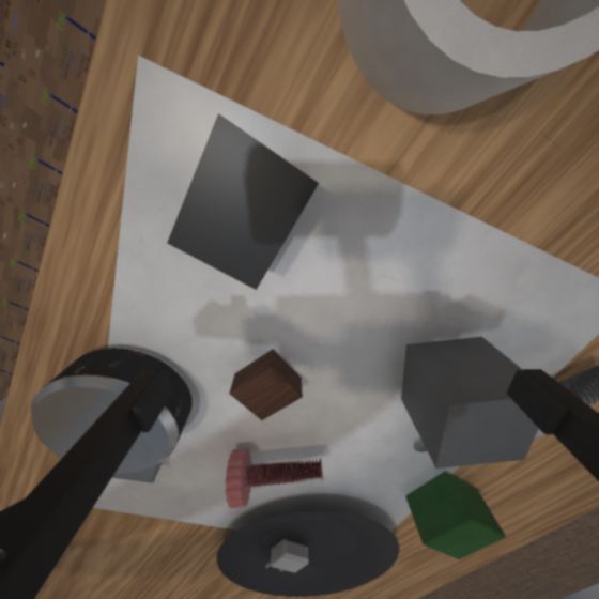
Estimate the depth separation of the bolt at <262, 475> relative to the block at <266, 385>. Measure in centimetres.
Around 3.4 cm.
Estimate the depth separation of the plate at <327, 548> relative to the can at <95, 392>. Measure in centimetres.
Around 15.1 cm.
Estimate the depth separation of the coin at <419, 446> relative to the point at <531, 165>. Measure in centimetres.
Around 8.9 cm.
